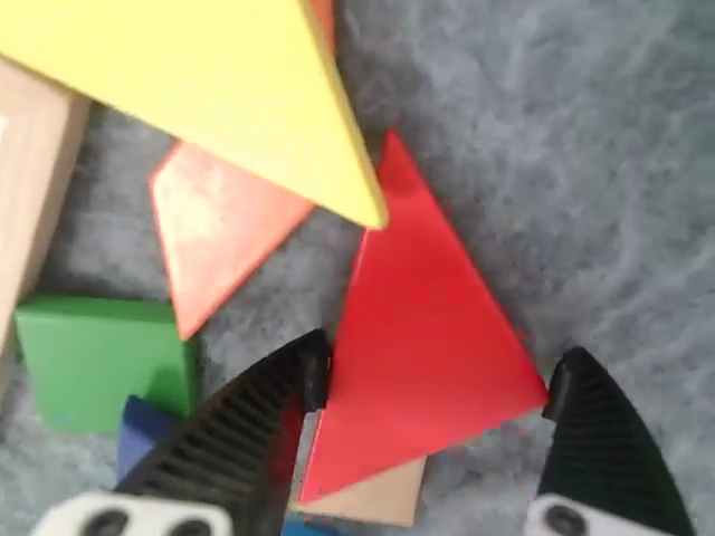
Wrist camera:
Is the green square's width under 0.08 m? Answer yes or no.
Yes.
